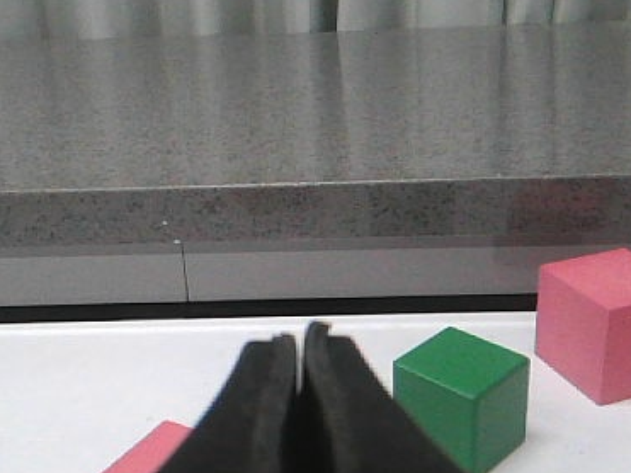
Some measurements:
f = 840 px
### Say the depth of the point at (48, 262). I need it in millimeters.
559

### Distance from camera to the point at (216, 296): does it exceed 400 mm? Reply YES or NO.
YES.

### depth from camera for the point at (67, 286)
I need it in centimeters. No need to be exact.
57

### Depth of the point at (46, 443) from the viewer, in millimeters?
450

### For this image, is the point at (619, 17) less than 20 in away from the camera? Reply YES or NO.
NO.

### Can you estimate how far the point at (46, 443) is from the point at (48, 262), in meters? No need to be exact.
0.15

